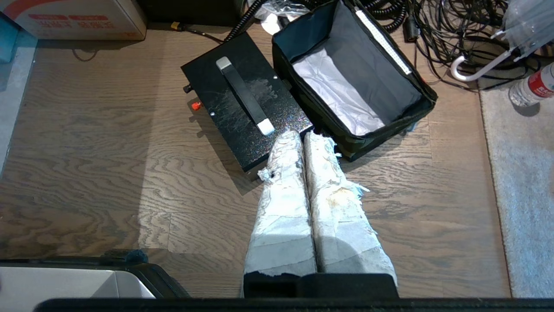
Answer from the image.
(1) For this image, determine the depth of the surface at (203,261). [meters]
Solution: 0.635 m or so.
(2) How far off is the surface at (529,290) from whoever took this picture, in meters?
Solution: About 0.644 m.
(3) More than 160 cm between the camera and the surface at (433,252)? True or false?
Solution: false
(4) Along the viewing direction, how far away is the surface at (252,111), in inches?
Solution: That's 21.6 in.
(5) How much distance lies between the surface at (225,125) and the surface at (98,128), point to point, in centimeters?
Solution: 38.9 cm or so.
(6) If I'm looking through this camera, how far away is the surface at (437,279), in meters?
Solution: 0.621 m from the camera.
